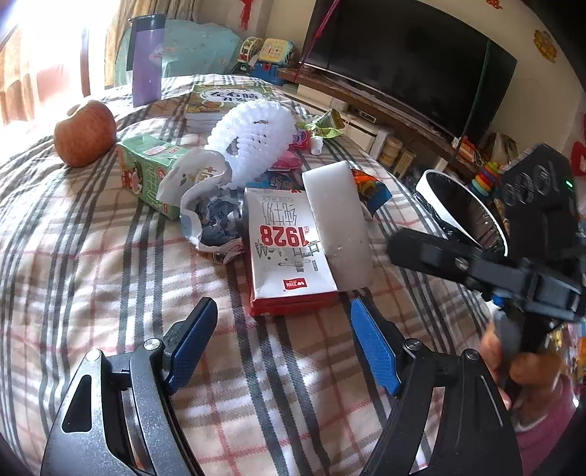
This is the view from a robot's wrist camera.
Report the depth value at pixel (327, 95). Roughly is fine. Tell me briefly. The estimated depth of pixel (327, 95) from the camera is 1059 mm.
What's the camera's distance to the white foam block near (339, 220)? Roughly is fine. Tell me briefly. The camera is separated from the white foam block near (339, 220) by 128 mm.
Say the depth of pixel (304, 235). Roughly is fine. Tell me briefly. Pixel (304, 235) has a depth from the camera of 139 mm.
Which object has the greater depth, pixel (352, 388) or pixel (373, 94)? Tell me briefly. Between pixel (373, 94) and pixel (352, 388), the one that lies farther from the camera is pixel (373, 94).
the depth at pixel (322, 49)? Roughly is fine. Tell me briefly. The estimated depth of pixel (322, 49) from the camera is 1030 mm.
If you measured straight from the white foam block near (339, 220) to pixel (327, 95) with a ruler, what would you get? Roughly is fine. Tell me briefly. A string stretched from the white foam block near (339, 220) to pixel (327, 95) would measure 1249 mm.
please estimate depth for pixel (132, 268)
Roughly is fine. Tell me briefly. Pixel (132, 268) lies at roughly 133 mm from the camera.
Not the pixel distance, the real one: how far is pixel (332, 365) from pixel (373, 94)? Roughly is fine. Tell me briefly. Pixel (332, 365) and pixel (373, 94) sit about 1356 mm from each other.
